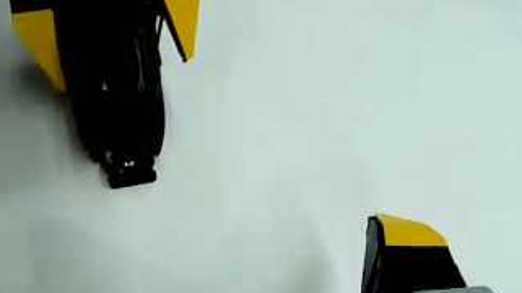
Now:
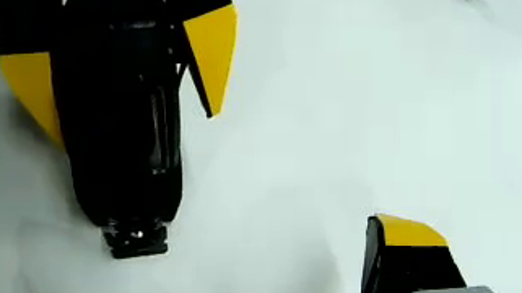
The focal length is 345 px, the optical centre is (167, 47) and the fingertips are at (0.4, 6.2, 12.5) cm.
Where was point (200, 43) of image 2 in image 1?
out of view
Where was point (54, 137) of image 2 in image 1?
[57, 81]
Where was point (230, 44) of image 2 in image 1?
out of view
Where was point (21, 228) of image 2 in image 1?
[27, 184]
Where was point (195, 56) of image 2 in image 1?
[169, 8]
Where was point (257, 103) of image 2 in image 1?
[234, 73]
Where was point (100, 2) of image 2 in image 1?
out of view
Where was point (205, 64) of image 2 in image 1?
[177, 15]
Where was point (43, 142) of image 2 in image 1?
[45, 104]
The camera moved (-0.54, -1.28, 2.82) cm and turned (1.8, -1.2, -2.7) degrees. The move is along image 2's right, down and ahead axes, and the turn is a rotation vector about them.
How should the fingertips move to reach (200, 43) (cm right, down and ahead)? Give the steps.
Same point in image 1: out of view, so can't triangulate
Depth ≈ 13.3 cm
Right of the camera = (x - centre x) * depth / focal length = (200 - 167) * 13.3 / 345 = 1.3 cm
Down from the camera = (y - centre y) * depth / focal length = (43 - 47) * 13.3 / 345 = -0.2 cm
Offset = (right, down, depth) - fingertips = (1.3, -0.2, 13.3) - (0.4, 6.2, 12.5) = (0.9, -6.4, 0.8) cm
Would closing now pinch that exact spot? no
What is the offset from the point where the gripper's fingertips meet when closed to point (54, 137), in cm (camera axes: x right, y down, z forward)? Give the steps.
Same point in image 1: (57, 81)
Lens distortion: too large to triangulate
Depth ≈ 14.2 cm
Right of the camera ≈ -4.9 cm
Down from the camera ≈ 3.9 cm
Offset = (right, down, depth) - fingertips = (-4.9, 3.9, 14.2) - (0.4, 6.2, 12.5) = (-5.3, -2.3, 1.7) cm
Would closing now pinch that exact spot? no
